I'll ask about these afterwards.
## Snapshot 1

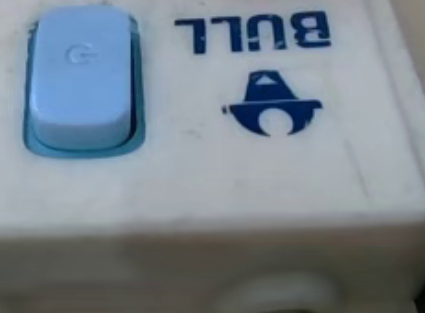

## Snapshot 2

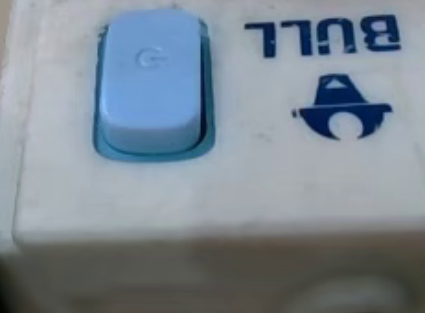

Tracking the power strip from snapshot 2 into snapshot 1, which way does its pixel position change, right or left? left
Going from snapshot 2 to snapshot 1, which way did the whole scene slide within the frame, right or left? left
